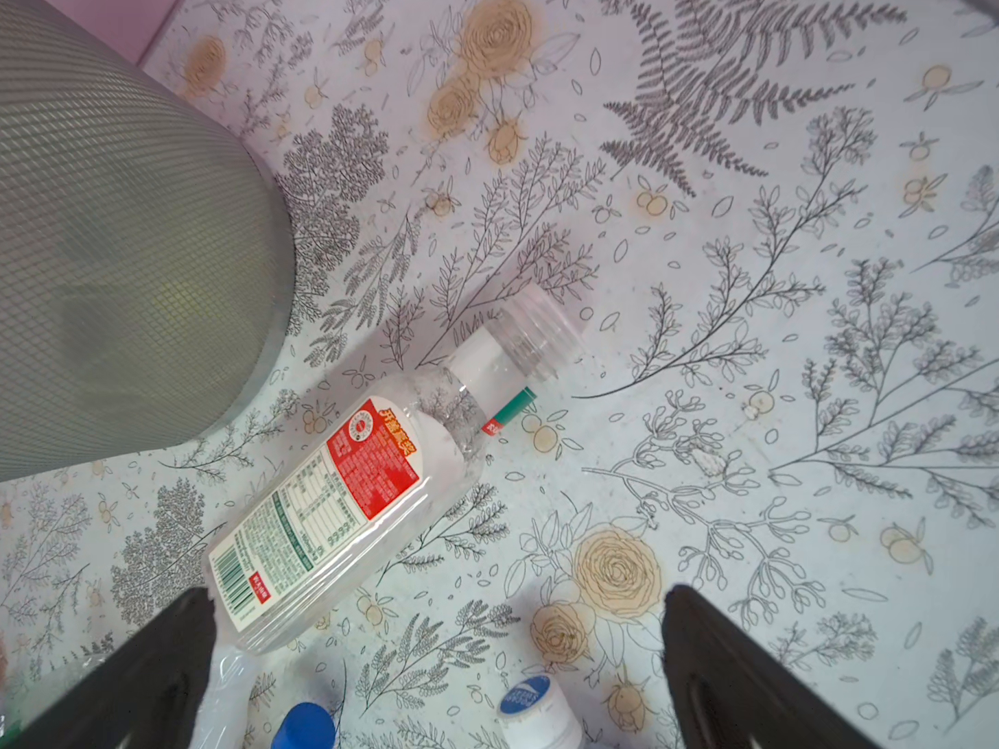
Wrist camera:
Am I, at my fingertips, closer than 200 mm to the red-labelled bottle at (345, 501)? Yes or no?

yes

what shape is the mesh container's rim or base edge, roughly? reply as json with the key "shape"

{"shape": "round"}

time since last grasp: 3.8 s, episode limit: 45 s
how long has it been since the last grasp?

3.8 seconds

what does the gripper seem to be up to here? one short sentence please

it looks like it's getting ready to pick up something from the table, maybe to put it in the mesh bin.

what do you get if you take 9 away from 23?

14

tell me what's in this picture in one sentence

a clear labelled bottle lies on a white surface with a plant and flower print, next to a grey mesh container, with a few other items and dark gripper fingers along the bottom edge.

